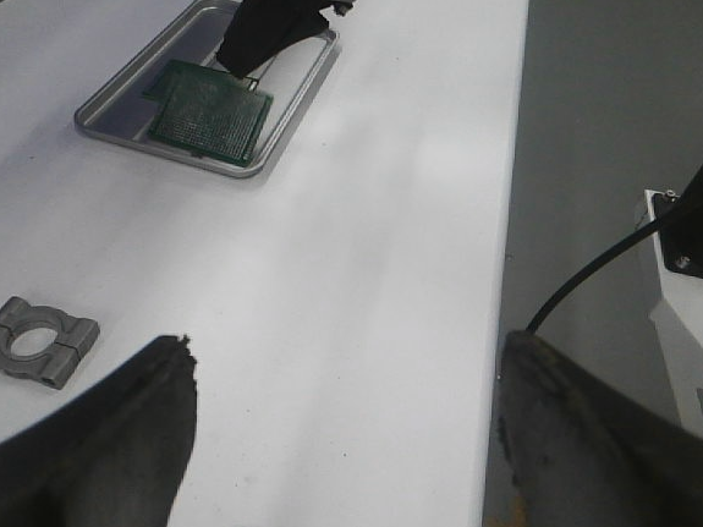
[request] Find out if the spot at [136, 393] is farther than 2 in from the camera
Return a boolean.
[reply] True
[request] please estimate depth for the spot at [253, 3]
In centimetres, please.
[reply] 35.2 cm, roughly.
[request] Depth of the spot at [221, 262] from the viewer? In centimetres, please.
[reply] It's about 37.9 cm away.
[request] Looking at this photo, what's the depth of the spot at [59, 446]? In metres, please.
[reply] 0.074 m.
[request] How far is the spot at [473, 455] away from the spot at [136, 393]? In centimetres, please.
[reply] Approximately 25.8 cm.
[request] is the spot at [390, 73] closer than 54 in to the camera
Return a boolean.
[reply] True
